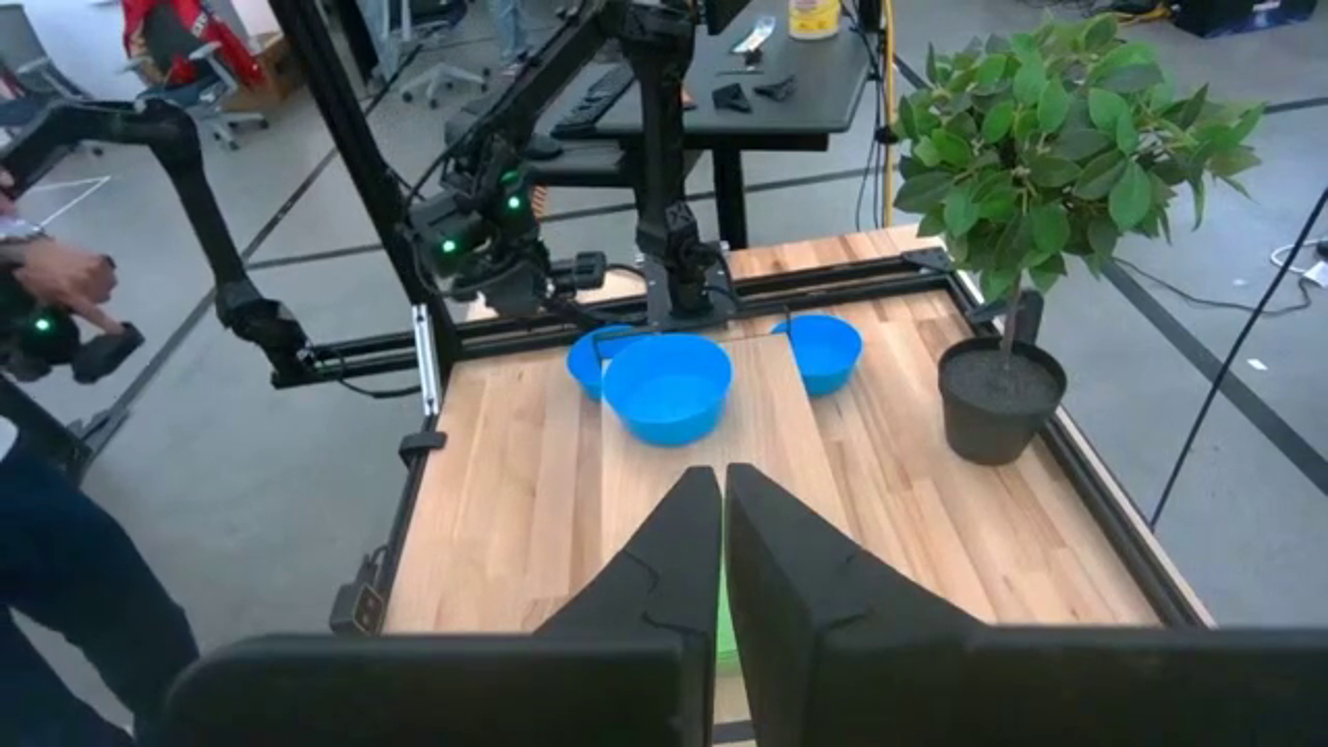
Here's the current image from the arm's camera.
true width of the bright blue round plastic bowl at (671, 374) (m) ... 0.111
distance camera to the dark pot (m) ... 0.655
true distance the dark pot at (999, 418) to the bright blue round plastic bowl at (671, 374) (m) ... 0.324
